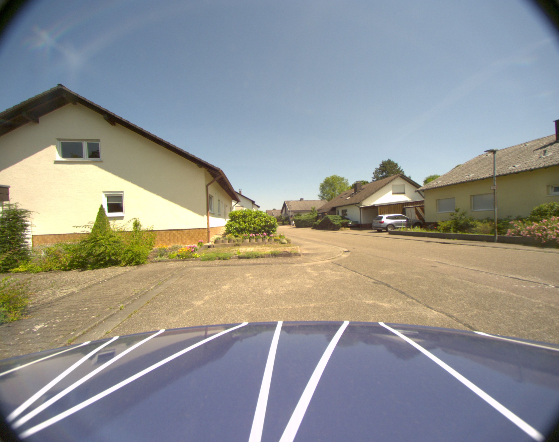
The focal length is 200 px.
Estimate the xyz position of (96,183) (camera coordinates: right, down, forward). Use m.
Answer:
(-9.31, -1.99, 9.93)

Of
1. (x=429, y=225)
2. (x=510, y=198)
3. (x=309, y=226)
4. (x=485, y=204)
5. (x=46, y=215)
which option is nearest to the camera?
(x=46, y=215)

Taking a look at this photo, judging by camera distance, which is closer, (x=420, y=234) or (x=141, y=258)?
(x=141, y=258)

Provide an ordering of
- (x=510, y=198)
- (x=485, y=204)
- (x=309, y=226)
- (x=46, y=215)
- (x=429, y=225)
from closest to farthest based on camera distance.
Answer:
(x=46, y=215)
(x=510, y=198)
(x=485, y=204)
(x=429, y=225)
(x=309, y=226)

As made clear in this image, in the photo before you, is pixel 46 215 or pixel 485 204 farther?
pixel 485 204

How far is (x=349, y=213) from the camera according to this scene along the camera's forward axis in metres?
28.3

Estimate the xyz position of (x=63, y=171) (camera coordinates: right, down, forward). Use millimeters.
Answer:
(-10757, -2532, 9714)

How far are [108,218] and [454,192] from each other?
2415 centimetres

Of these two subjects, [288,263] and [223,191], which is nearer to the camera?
[288,263]

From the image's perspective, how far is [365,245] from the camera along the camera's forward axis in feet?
40.2

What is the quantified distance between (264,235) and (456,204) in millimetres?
16144

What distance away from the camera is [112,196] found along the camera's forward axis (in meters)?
10.1

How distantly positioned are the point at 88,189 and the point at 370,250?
49.1 ft

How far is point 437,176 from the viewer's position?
65.8m

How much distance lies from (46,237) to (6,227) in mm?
3946

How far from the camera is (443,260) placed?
7.65 metres

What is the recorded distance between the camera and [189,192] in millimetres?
10529

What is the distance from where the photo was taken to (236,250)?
34.0 feet

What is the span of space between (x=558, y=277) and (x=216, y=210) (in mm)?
14850

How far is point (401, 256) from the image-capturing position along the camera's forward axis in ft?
28.8

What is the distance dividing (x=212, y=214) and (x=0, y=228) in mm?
8058

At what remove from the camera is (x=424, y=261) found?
7.75m

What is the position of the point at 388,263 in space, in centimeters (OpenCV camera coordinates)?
(418, 156, 763)
